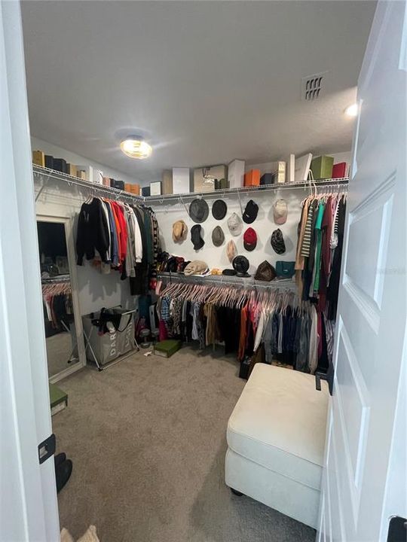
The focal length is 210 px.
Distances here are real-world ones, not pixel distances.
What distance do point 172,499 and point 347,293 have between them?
154 cm

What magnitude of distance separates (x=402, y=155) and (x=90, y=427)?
7.83 feet

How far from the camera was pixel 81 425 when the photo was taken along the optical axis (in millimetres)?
1763

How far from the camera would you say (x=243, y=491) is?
3.81ft

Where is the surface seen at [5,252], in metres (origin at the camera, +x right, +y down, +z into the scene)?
(-0.39, -0.04, 0.42)

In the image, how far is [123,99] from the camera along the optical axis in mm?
1594

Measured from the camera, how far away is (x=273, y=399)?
4.22ft

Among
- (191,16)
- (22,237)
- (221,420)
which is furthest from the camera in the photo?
(221,420)

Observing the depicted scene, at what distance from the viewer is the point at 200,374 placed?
2.44m

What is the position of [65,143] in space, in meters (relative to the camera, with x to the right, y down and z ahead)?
(-1.47, -1.36, 2.27)

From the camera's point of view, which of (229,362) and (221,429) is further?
(229,362)

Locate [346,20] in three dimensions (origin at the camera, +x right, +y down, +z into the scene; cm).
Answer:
(69, -122, 103)

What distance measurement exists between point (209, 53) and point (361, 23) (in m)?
0.76

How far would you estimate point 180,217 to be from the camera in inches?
128

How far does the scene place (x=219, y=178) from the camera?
9.07ft

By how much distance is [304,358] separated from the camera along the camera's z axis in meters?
2.23

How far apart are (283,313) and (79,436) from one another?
2112 millimetres

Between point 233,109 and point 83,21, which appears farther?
point 233,109

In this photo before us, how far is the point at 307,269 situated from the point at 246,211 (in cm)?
111

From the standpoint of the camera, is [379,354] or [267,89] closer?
[379,354]

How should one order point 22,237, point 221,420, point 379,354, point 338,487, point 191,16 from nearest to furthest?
point 379,354
point 22,237
point 338,487
point 191,16
point 221,420

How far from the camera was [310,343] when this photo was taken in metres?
2.18

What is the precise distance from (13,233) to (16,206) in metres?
0.06
